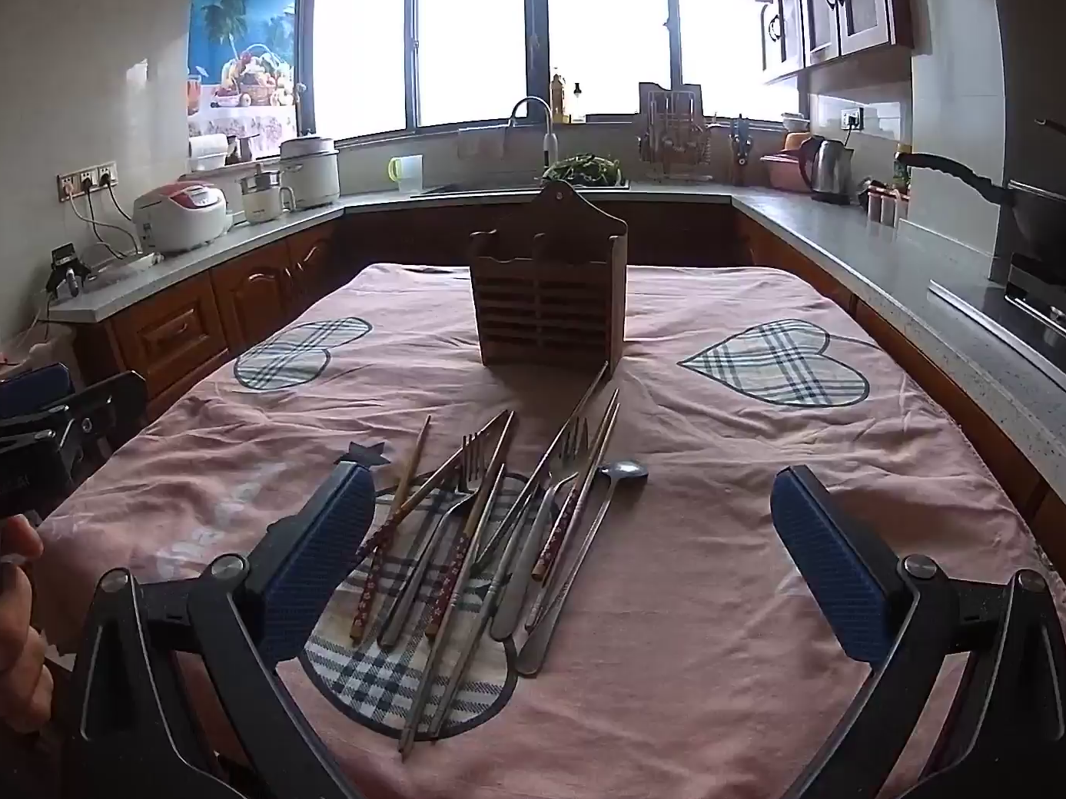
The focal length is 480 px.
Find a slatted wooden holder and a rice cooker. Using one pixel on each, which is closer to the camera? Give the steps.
Slatted wooden holder: at (546, 278), depth ≈ 44.3 cm
Rice cooker: at (174, 216), depth ≈ 98.9 cm
Depths: 44.3 < 98.9
Answer: slatted wooden holder
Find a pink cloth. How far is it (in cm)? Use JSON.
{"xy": [695, 674], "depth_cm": 17.5}
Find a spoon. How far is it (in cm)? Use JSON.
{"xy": [533, 653], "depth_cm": 19.4}
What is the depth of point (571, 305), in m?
0.446
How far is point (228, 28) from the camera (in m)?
1.423
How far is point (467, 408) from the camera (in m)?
0.411
